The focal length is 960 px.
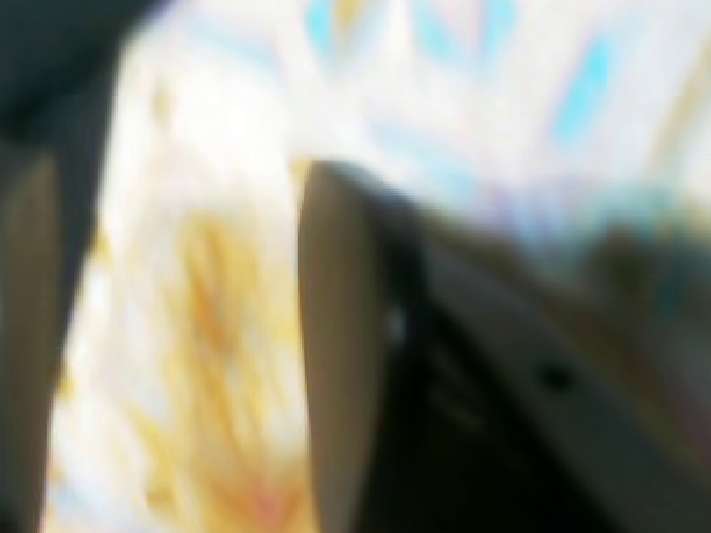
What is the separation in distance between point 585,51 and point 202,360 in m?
0.084

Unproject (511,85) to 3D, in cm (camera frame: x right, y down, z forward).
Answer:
(2.0, -2.5, 14.0)

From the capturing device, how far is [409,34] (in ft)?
0.482

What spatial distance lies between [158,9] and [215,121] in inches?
0.91

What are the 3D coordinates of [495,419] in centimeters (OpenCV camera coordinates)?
(1.1, 1.2, 8.1)

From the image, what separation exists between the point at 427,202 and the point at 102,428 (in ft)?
0.284

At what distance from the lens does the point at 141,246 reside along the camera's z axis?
0.179 metres

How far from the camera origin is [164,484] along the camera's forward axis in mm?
184

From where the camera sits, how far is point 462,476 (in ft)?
0.285

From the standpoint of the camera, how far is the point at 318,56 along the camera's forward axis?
155 millimetres

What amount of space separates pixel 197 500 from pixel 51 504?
4.4 cm

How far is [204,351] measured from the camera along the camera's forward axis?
6.88 inches

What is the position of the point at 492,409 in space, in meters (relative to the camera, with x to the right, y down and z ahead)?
(0.010, 0.012, 0.082)

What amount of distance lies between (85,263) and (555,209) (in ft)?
0.308

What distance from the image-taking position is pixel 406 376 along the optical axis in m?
0.089

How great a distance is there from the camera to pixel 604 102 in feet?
0.439

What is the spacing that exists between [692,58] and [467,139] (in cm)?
3.0

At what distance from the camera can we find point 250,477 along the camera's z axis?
173mm
